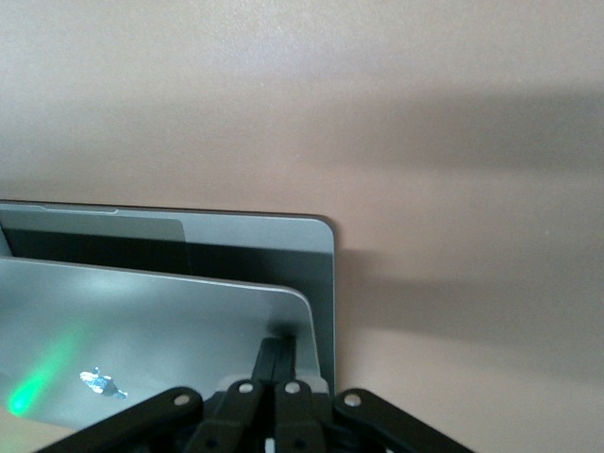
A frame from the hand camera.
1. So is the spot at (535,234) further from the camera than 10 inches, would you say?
no
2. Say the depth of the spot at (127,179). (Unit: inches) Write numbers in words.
eight inches
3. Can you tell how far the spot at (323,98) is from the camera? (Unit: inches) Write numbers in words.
seven inches
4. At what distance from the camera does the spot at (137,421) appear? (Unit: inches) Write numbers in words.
four inches
